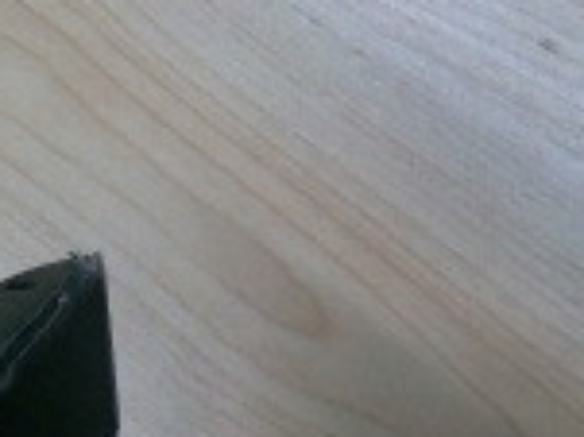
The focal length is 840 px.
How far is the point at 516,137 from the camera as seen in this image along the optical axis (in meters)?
0.140

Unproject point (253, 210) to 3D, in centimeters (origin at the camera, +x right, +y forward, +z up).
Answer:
(-0.6, 14.3, 0.1)

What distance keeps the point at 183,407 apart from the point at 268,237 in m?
0.031

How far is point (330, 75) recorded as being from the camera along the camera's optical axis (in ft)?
0.482

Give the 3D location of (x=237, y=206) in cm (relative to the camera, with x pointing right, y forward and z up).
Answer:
(-0.9, 14.4, 0.2)

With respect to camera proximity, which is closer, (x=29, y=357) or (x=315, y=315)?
(x=29, y=357)

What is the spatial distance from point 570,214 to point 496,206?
0.012m

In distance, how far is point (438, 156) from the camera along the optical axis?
0.141m

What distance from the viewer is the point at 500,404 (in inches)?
5.16

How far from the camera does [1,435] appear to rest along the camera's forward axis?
0.073 m

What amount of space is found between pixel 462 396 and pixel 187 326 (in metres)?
0.047

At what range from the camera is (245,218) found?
0.470 feet

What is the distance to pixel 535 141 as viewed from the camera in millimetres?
140

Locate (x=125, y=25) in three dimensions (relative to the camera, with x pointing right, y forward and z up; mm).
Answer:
(-29, 154, 34)

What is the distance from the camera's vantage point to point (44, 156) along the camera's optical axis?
0.151 metres

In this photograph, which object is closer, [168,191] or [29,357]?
[29,357]

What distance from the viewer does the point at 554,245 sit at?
13.5 centimetres

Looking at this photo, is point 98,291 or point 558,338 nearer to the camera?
point 98,291

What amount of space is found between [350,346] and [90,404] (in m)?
0.053

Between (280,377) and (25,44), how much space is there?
0.075 metres

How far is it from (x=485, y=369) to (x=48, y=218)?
3.08 inches
